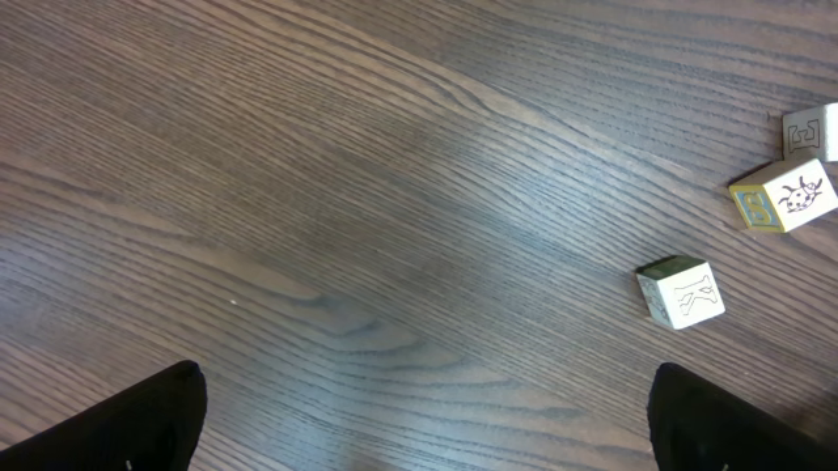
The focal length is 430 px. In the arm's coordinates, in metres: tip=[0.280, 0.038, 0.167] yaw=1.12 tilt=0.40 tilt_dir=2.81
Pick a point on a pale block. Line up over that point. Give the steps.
Pale block: pixel (809, 124)
Going straight down, the gripper lands at: (432, 273)
Offset right in the image ≈ 0.206 m
Offset up in the image ≈ 0.088 m
Image right, in the arm's axes = (cos(yaw), sin(yaw)) = (cos(1.12), sin(1.12)) = (0.436, 0.900)
Image up, in the arm's axes = (-sin(yaw), cos(yaw)) = (-0.900, 0.436)
Move = offset right * image right + offset up * image up = 0.206 * (0.436, 0.900) + 0.088 * (-0.900, 0.436) = (0.011, 0.224) m
New position = tip + move = (0.280, 0.038) + (0.011, 0.224) = (0.291, 0.262) m
Distance to move = sqrt(0.011^2 + 0.224^2) = 0.224 m
Lined up before the move (within 0.02 m)? 0.224 >= 0.02, so no
